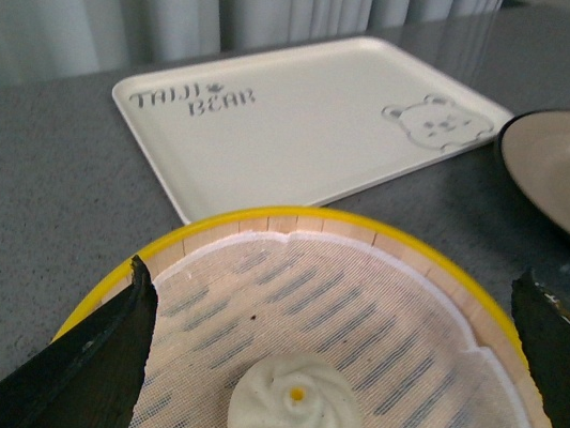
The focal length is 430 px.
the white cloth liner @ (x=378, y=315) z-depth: 24.9 cm
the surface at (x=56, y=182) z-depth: 36.0 cm
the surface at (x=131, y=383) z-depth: 8.8 cm
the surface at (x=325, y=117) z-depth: 46.7 cm
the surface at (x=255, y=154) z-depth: 40.4 cm
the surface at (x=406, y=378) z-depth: 22.3 cm
